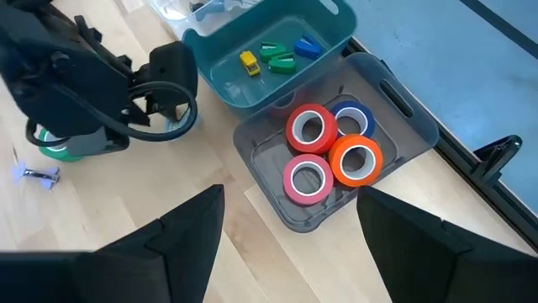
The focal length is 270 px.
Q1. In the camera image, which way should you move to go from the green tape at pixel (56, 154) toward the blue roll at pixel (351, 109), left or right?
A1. Right

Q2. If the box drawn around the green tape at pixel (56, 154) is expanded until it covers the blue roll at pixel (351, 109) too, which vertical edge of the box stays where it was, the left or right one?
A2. Left

